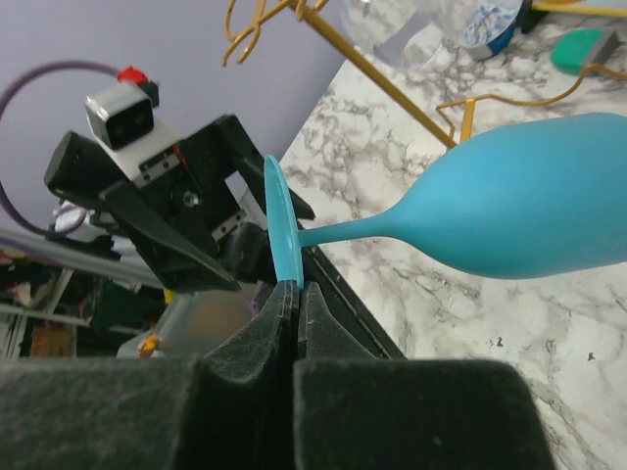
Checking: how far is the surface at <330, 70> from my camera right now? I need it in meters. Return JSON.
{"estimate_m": 0.824}

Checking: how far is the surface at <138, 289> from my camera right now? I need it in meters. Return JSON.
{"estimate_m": 2.501}

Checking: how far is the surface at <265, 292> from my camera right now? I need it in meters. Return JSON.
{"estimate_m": 0.717}

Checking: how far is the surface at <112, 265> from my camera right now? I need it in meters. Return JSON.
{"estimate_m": 0.790}

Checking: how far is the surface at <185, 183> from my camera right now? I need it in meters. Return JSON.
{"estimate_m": 0.344}

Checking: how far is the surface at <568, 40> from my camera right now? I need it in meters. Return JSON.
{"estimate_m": 0.421}

